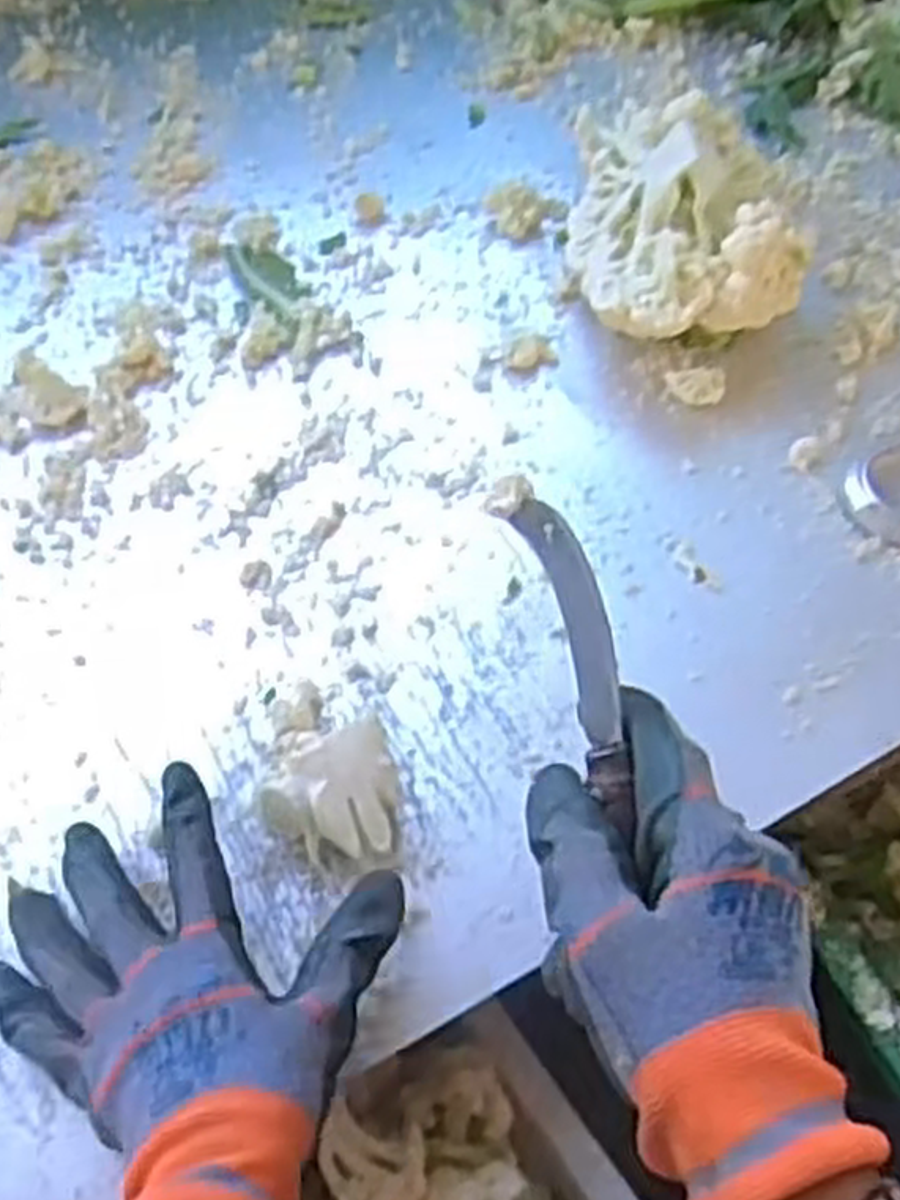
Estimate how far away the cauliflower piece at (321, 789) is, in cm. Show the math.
Endpoints: (315, 687), (315, 867)
Actual size ≈ 8.0 cm
Size in the image = 867 - 687 = 180 px
Focal length ≈ 1230 px
Depth = focal length * actual size / size in the image = 1230 * 8.0 / 180 = 54.7 cm
